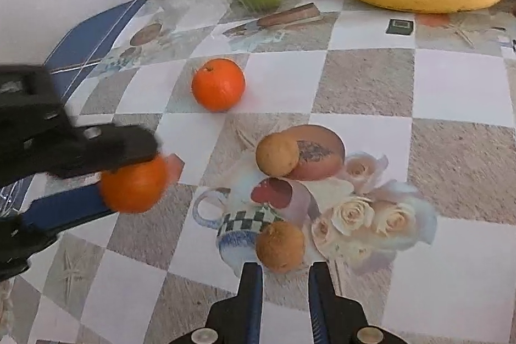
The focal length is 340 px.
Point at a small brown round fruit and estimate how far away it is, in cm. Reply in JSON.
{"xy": [281, 245], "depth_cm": 16.9}
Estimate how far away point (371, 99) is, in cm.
20.9
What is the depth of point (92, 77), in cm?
35.8
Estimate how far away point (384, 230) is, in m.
0.169
